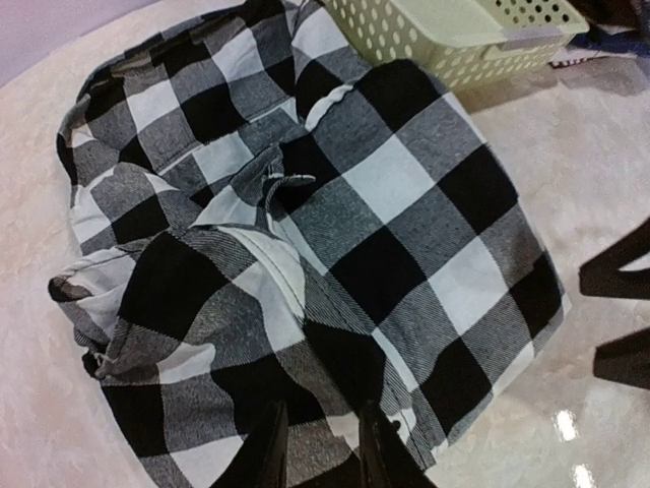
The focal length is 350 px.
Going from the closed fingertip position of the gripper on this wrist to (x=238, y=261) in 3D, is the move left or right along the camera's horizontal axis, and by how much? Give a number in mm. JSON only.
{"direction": "left", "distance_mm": 35}

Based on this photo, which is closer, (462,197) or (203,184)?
(462,197)

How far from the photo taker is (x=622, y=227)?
24.4 centimetres

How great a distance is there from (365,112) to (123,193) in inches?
6.12

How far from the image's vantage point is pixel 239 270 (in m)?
0.142

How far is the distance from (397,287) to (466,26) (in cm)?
29.9

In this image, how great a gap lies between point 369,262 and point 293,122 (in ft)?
0.410

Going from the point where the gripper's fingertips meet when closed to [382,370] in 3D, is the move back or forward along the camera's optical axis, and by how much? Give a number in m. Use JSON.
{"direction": "forward", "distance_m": 0.059}

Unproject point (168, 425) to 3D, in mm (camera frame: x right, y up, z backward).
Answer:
(-77, -94, -144)

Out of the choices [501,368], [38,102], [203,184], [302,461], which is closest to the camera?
[302,461]

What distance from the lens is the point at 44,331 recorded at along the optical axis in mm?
189

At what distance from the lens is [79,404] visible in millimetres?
177

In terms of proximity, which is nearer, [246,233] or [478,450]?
[246,233]

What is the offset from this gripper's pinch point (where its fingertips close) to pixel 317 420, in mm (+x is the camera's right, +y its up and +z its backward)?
(-3, -31, -52)

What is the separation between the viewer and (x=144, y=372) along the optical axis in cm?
15.3

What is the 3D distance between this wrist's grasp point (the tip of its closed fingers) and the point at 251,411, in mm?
67

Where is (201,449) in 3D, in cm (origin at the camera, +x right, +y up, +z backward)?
(-5.8, -10.1, -13.7)

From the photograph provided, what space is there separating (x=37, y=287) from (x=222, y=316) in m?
0.177

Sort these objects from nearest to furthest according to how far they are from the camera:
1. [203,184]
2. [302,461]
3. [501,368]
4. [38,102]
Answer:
[302,461], [501,368], [203,184], [38,102]

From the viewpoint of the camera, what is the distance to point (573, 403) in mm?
196

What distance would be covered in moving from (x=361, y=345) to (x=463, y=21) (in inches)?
13.58

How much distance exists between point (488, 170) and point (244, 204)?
14.3 cm

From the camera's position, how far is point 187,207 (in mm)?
197

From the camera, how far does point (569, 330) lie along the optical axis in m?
0.213

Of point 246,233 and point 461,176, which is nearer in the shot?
point 246,233

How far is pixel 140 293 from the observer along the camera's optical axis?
13.0 centimetres

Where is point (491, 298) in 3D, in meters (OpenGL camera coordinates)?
(0.094, -0.033, -0.176)
